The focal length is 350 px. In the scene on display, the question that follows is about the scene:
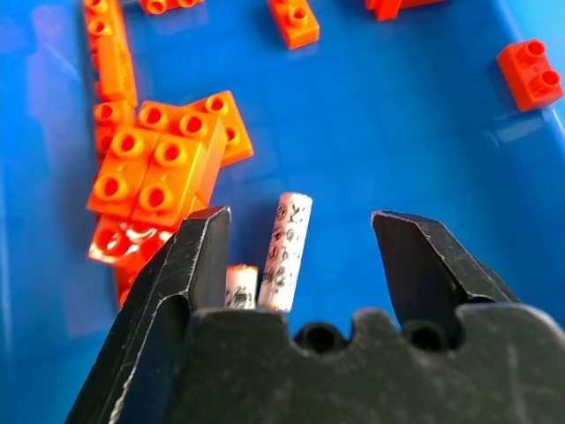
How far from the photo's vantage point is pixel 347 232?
14.8 cm

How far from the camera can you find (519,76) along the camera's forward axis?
0.155m

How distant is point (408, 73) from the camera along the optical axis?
0.165 metres

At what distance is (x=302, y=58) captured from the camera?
169 mm

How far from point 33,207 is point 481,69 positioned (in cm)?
21.3

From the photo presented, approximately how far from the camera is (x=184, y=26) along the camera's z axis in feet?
0.568

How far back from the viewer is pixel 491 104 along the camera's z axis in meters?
0.160

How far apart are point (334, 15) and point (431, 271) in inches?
5.96

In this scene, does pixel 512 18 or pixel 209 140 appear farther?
pixel 512 18

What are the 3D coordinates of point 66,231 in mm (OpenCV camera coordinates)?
(-90, 9, 146)

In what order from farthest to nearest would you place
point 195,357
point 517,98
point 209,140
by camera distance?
1. point 517,98
2. point 209,140
3. point 195,357

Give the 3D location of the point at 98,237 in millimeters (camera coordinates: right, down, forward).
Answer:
(-60, 8, 115)

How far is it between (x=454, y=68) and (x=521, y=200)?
2.70 inches

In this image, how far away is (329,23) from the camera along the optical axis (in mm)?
174

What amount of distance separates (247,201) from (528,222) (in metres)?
0.121

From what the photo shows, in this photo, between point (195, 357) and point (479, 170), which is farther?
point (479, 170)

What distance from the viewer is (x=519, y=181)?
151mm

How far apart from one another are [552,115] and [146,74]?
0.628ft

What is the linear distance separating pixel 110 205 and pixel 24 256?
0.064m

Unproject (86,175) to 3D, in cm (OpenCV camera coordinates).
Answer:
(-8.4, -1.6, 15.2)

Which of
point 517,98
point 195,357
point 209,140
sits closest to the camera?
point 195,357

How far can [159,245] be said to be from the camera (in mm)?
118

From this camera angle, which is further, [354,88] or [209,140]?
[354,88]
